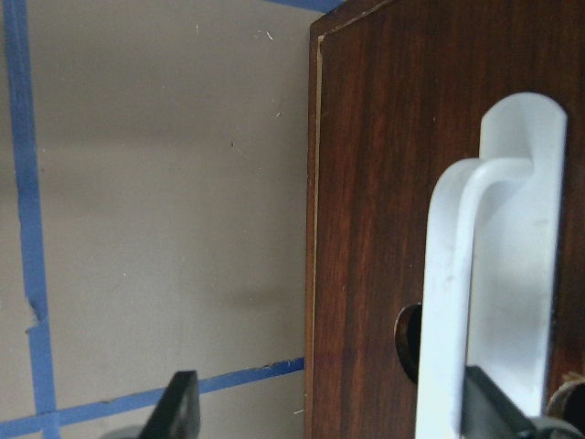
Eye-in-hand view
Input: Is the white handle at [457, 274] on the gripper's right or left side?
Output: right
